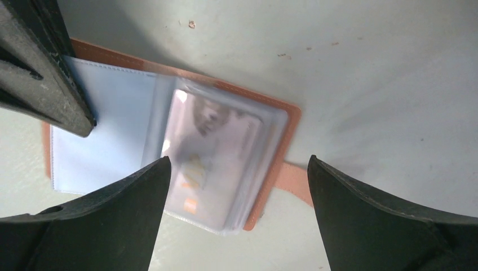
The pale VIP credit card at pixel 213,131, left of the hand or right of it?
left
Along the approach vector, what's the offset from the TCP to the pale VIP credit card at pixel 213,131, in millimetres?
14
